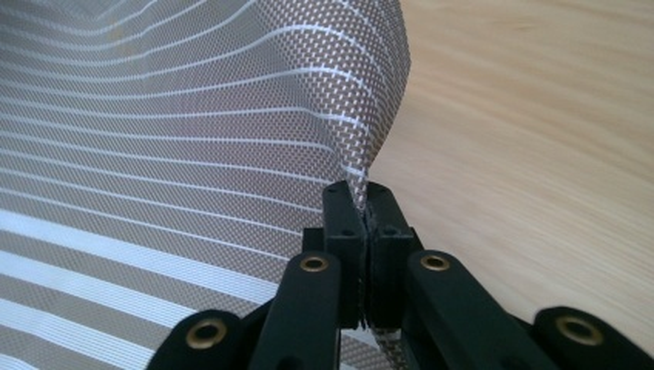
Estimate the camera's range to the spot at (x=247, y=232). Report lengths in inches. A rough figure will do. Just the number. 7
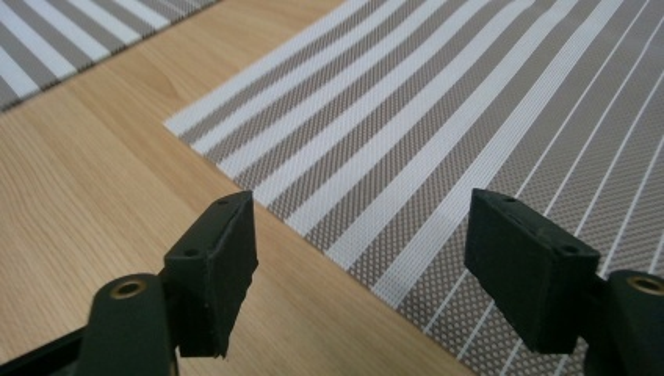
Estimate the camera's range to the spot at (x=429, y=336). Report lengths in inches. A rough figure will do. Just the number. 5
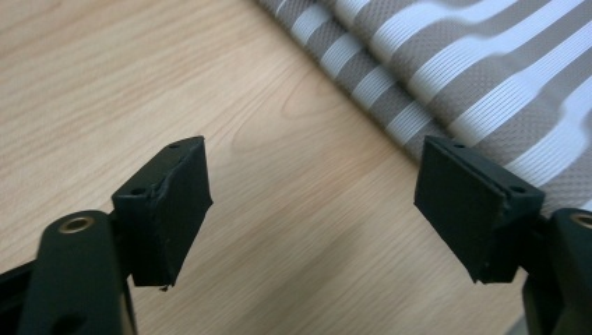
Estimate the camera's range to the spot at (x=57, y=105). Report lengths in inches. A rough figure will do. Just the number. 6
